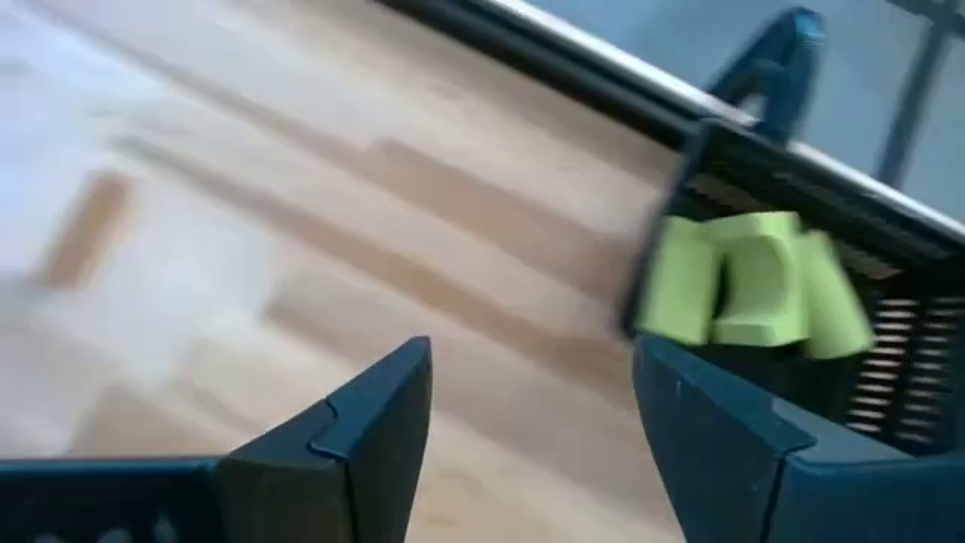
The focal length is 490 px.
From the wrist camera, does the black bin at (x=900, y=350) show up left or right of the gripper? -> From what I can see, right.
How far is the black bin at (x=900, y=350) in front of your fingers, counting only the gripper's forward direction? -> Something like 12 centimeters.
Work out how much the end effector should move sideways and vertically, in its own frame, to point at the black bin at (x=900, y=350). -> Shift 20 centimeters right and 7 centimeters down.
